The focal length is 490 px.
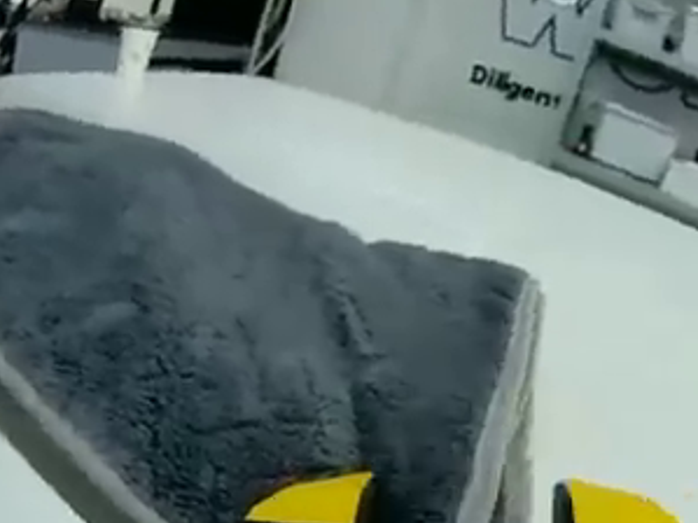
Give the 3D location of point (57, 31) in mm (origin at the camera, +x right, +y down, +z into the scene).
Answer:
(-1631, -1182, 2112)

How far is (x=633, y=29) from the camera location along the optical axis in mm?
1713

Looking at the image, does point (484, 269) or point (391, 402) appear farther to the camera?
point (484, 269)

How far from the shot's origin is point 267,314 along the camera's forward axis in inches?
6.91

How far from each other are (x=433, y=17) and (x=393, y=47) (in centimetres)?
28.6

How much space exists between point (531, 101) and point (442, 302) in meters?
2.569

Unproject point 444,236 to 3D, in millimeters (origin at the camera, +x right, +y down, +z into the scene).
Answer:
(75, -19, 382)

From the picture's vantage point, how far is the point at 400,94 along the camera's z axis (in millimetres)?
2740

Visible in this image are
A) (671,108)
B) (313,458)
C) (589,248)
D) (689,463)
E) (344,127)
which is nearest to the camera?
(313,458)

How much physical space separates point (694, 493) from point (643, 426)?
47 mm

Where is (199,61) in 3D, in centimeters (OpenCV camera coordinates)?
(-89.1, -111.0, 257.7)

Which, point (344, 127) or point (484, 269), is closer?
point (484, 269)

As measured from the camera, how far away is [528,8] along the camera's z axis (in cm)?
229.0

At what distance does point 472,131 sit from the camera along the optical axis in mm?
2629

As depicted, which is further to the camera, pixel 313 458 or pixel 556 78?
pixel 556 78

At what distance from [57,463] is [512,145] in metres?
2.704

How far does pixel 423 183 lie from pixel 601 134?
1837 mm

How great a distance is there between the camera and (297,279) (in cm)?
20.3

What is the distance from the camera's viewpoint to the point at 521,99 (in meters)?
2.450

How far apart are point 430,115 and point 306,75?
0.781 m

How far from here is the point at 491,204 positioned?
0.519 m

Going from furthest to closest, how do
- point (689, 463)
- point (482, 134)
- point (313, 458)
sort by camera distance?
point (482, 134) → point (689, 463) → point (313, 458)

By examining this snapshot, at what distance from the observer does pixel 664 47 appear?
1.715 meters
